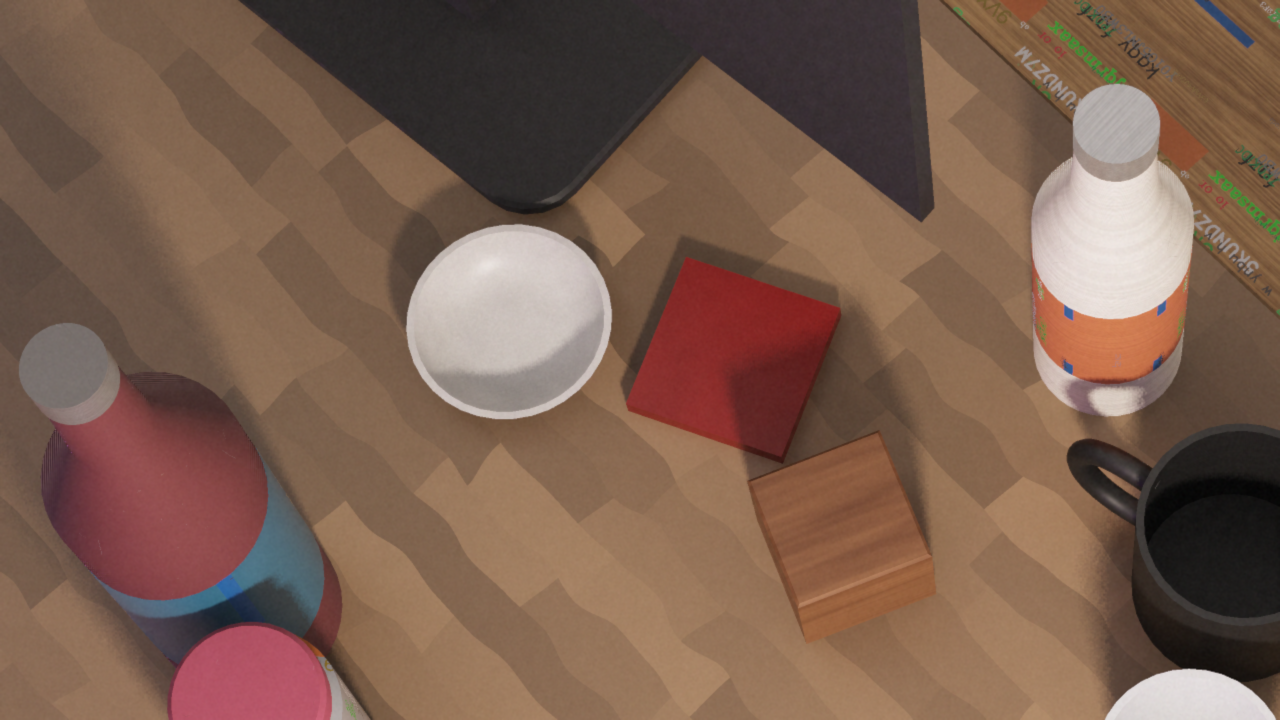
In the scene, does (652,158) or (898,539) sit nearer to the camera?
(898,539)

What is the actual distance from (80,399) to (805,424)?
38.3 centimetres

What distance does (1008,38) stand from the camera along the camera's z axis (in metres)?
2.466

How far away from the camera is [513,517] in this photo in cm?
149.7

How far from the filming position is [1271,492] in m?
1.449

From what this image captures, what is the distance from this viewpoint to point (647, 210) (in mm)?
1536

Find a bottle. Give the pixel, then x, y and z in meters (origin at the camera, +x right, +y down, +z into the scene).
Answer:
[171,501], at (-0.164, 0.050, 1.288)

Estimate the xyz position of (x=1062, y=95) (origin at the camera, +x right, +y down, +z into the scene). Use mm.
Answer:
(281, -176, 2448)

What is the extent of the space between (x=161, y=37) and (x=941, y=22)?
1.101 ft

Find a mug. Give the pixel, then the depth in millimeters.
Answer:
(1201, 544), 1459 millimeters

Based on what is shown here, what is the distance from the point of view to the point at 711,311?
59.36 inches

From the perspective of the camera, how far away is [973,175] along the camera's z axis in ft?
5.005

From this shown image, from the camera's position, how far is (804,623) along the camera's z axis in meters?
1.437

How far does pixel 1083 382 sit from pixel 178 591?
370 millimetres

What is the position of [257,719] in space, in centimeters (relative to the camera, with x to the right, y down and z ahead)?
(-13.9, 13.1, 133.5)

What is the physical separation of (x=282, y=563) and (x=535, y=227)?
0.207 meters

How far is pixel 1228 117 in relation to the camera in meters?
2.430

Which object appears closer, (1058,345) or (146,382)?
(146,382)

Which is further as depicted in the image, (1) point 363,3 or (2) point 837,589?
(1) point 363,3
